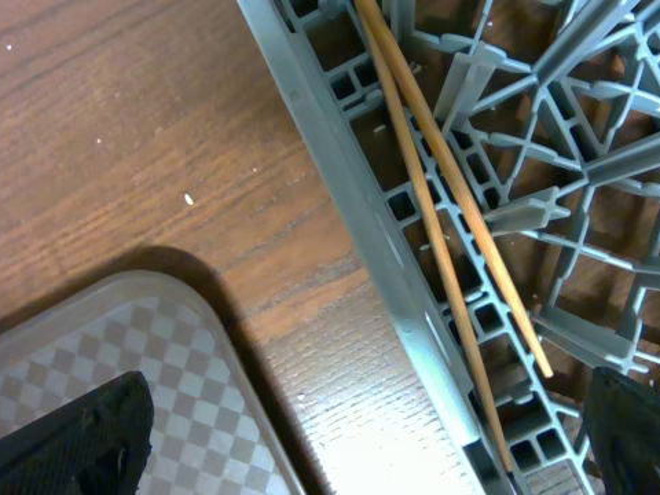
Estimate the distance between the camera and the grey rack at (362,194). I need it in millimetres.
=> 139
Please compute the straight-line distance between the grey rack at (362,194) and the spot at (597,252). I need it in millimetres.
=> 129
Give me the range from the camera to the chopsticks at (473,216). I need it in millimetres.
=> 198
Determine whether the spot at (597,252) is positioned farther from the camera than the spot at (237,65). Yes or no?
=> No
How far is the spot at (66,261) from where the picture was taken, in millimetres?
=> 264
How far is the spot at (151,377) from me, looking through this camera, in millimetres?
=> 254
